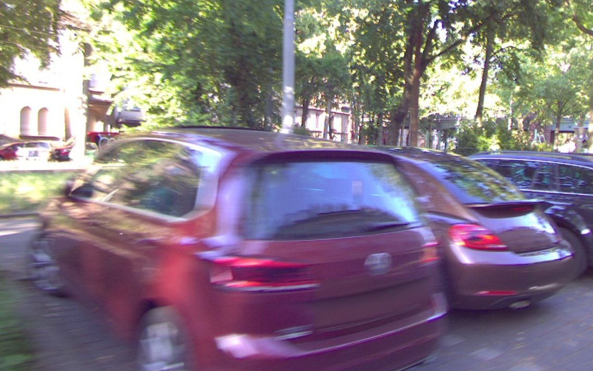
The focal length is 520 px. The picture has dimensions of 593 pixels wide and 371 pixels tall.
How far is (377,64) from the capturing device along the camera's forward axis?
21.1 m

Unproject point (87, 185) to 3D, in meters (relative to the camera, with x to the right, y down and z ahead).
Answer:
(-1.71, -0.01, 4.24)

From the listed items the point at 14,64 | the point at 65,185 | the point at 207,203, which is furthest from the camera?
the point at 14,64

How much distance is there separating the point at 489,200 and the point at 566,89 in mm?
28687

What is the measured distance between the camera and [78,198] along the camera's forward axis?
4.15 m

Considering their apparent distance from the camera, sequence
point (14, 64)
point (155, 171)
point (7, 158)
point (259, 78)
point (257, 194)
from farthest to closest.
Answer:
point (7, 158)
point (14, 64)
point (259, 78)
point (155, 171)
point (257, 194)

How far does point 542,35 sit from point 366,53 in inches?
215

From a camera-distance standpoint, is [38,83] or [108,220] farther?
[38,83]

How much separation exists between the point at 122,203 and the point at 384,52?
14918 millimetres

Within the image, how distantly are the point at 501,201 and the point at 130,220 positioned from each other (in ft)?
9.75

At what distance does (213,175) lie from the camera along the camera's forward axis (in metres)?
2.73

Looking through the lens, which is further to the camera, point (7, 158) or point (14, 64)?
point (7, 158)

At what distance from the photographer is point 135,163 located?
352 centimetres

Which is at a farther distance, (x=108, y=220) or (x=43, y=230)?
(x=43, y=230)

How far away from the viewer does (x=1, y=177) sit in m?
10.6

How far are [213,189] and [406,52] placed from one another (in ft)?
49.8

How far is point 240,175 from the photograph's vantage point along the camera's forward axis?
261 cm

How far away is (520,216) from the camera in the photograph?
441cm

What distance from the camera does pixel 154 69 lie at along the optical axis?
45.2ft

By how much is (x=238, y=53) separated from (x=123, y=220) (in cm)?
1058

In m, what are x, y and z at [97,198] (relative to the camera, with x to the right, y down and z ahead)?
(-1.48, 0.09, 3.88)

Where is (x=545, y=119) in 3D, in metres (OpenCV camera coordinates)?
(30.06, -7.75, 61.82)

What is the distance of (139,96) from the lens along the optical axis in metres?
17.4
